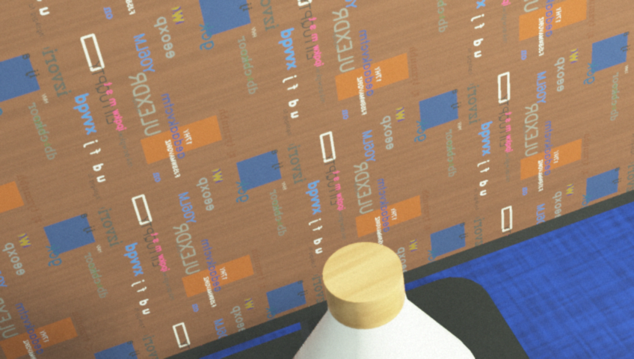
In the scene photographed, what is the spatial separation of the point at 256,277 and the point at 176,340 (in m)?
0.057

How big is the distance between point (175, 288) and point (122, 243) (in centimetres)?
4.7

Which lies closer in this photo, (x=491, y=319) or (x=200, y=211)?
(x=200, y=211)

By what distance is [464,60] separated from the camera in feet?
1.990

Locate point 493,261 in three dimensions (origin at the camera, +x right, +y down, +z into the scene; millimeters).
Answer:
(125, 58, 868)

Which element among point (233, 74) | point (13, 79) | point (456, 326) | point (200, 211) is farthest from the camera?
point (456, 326)

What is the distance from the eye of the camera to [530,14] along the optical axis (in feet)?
1.976

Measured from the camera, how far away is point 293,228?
0.640m

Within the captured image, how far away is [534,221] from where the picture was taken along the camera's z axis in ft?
2.311

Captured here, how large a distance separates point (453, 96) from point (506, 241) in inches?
4.92

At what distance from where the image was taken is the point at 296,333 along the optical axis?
829 mm

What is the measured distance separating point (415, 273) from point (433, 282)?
15.3cm

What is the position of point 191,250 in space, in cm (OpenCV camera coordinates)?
(-6.4, 3.6, 62.4)

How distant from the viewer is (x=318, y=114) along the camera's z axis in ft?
1.956

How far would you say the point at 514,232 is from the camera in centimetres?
70.6

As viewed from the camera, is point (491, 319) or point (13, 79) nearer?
point (13, 79)

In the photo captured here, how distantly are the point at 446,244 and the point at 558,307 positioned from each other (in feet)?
0.573

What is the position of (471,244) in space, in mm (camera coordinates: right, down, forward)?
(88, 37, 698)

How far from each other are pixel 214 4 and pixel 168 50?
0.096 feet

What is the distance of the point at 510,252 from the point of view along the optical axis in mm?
872

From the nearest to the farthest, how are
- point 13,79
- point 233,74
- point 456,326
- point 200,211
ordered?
point 13,79, point 233,74, point 200,211, point 456,326

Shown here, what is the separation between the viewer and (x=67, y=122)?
1.796ft

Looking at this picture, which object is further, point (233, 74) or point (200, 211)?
point (200, 211)
